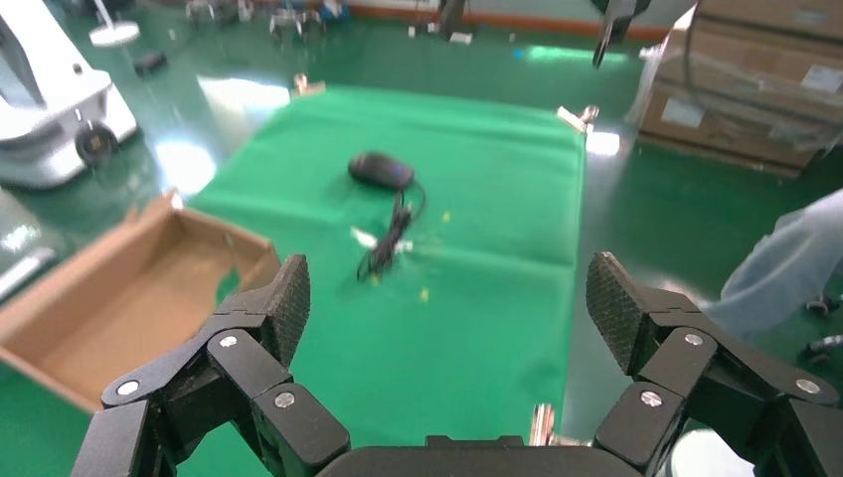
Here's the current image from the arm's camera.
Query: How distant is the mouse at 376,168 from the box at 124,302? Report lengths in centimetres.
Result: 38.0
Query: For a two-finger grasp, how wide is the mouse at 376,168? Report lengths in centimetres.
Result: 5.3
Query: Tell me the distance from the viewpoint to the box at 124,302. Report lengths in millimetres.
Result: 538
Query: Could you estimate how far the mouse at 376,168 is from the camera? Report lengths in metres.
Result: 0.667
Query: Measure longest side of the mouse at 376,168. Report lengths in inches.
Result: 4.0
